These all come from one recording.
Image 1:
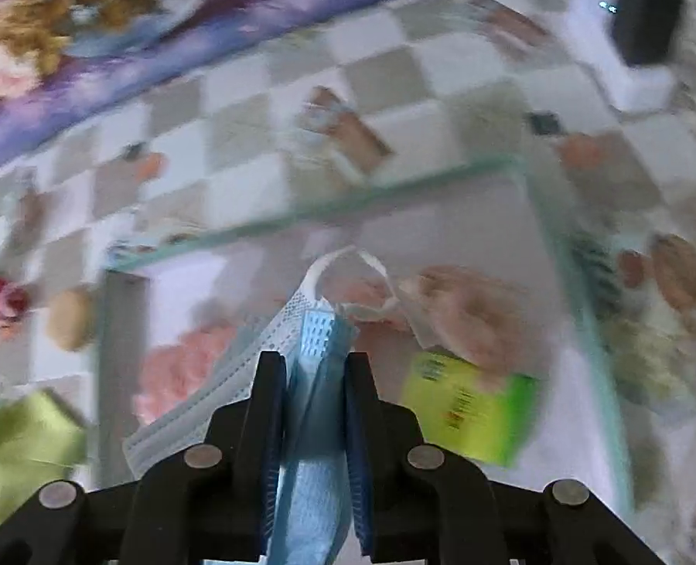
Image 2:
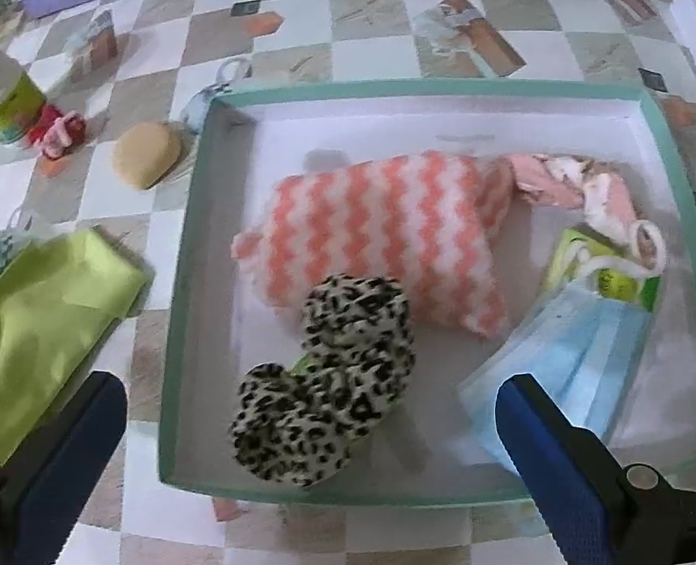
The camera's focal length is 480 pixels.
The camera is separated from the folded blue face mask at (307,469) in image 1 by 107 mm.
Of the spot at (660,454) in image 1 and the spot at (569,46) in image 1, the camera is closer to the spot at (660,454) in image 1.
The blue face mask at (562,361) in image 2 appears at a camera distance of 195 mm.
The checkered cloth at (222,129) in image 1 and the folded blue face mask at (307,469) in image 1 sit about 322 mm from each other.
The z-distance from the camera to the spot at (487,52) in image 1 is 330 mm.
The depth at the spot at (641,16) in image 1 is 222 mm.
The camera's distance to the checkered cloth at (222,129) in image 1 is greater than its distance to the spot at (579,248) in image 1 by 99 mm.
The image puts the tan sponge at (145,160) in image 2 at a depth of 281 mm.
